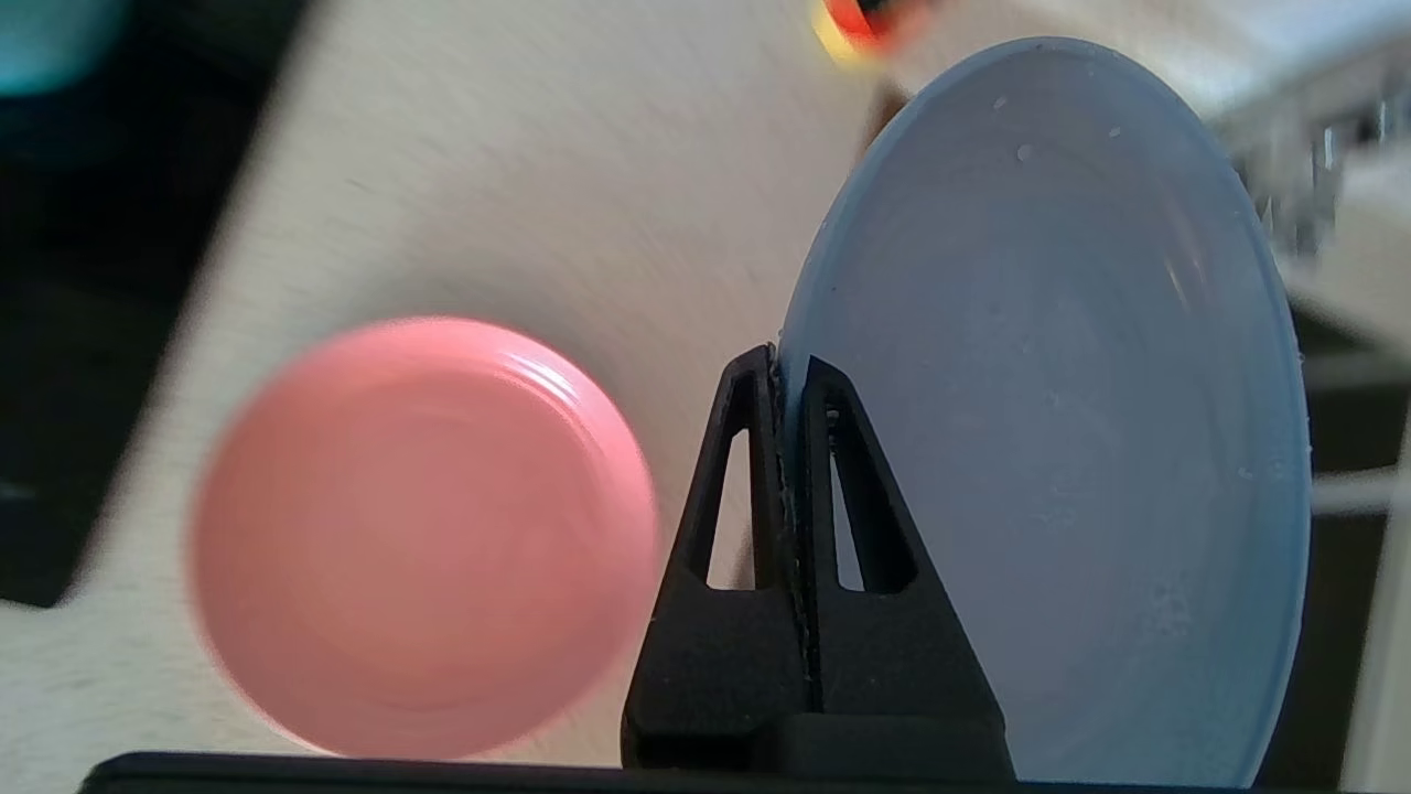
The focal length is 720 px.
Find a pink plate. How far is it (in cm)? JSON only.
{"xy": [423, 527], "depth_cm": 34.4}
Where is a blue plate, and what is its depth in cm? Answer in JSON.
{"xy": [1041, 304], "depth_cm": 18.9}
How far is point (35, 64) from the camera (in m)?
0.30
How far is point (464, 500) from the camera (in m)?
0.35
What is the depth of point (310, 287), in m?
0.34
